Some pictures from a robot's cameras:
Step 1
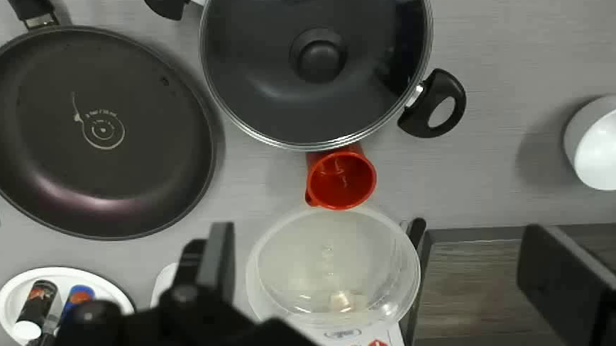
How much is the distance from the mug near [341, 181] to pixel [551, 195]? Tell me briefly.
It's about 13.3 inches.
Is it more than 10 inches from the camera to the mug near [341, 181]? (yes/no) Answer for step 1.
yes
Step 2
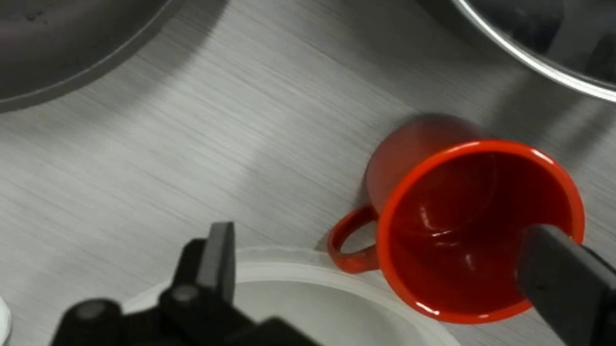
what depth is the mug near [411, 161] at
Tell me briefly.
Approximately 8.9 inches.
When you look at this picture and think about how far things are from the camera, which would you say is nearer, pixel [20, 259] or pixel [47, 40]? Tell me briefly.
Pixel [47, 40] is nearer.
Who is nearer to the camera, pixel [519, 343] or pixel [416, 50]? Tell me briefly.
Should be pixel [416, 50].
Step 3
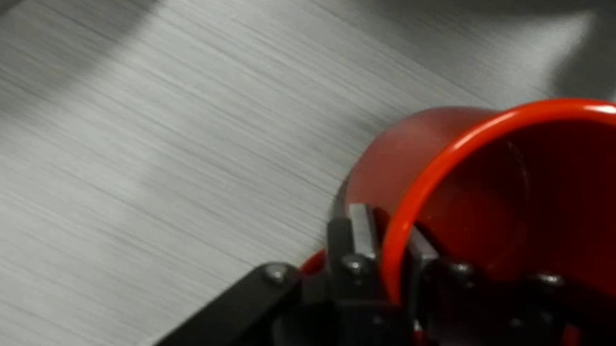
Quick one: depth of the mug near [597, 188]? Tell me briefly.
It's 7.1 inches away.
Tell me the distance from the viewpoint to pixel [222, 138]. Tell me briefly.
It's about 9.0 inches away.
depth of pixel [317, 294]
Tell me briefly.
4.9 inches or so.
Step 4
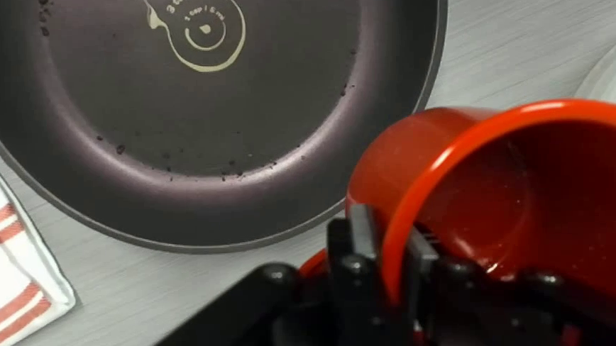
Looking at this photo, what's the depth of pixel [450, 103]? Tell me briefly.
16.6 inches or so.
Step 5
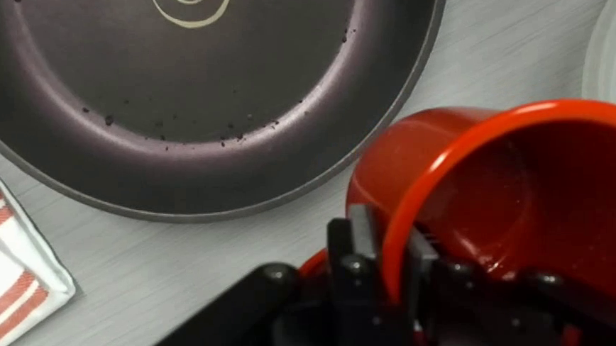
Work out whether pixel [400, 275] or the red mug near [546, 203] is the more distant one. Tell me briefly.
The farther one is the red mug near [546, 203].
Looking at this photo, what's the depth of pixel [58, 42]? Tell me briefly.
It's 13.5 inches away.
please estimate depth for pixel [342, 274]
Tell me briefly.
It's 4.9 inches away.
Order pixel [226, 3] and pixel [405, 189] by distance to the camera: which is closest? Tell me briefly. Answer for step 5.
The nearer one is pixel [405, 189].
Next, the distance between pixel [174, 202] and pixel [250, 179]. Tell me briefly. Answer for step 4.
Estimated: 2.4 inches.
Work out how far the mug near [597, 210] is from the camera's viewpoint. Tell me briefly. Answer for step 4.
7.3 inches, roughly.
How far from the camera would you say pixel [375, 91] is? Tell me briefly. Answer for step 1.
The depth is 26.0 inches.
